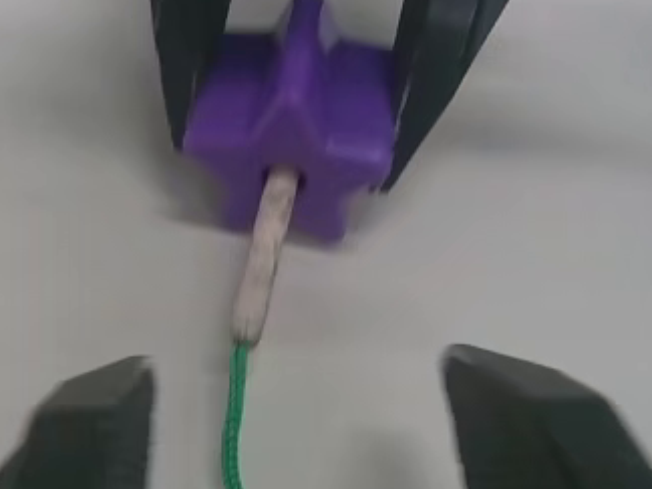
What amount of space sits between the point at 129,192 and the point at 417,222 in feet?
0.169

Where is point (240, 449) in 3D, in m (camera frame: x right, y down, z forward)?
(-0.012, 0.029, 0.112)

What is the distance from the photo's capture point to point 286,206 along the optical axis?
126mm

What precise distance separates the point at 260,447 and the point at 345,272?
0.036m

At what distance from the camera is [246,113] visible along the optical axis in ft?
0.410

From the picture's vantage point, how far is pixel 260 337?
0.394ft

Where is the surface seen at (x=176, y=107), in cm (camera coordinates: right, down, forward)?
(-2.4, -2.2, 12.8)

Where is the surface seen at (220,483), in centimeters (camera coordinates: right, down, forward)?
(-1.5, 3.3, 10.8)

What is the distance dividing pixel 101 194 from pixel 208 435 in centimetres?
5.0

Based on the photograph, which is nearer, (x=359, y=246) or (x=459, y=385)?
(x=459, y=385)

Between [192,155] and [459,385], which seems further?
[192,155]

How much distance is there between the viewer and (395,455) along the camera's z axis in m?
0.115

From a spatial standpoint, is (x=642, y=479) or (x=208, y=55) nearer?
(x=642, y=479)

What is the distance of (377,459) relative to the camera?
0.375 ft

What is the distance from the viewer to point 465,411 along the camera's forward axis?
0.297ft

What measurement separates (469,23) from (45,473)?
9.4cm

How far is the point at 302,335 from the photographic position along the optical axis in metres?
0.126

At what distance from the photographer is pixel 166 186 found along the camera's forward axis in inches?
5.56

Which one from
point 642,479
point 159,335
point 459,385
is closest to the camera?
point 642,479

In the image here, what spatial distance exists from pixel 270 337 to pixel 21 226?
0.153 feet

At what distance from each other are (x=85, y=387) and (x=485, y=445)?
43 millimetres

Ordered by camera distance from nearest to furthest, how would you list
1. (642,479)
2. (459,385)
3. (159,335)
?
1. (642,479)
2. (459,385)
3. (159,335)

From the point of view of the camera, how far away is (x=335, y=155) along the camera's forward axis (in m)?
0.123
